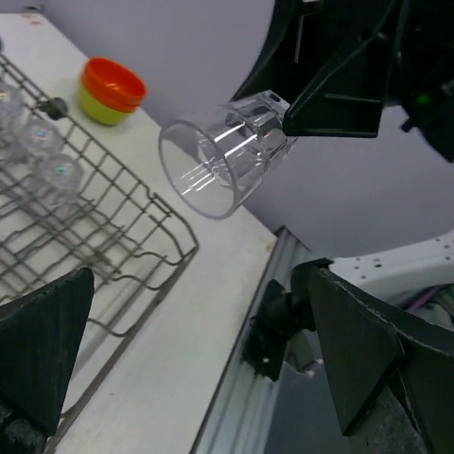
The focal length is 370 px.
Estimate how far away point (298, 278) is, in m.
0.570
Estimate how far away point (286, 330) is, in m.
0.582
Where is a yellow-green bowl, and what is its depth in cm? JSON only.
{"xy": [101, 111], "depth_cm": 64.4}
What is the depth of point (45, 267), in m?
0.444
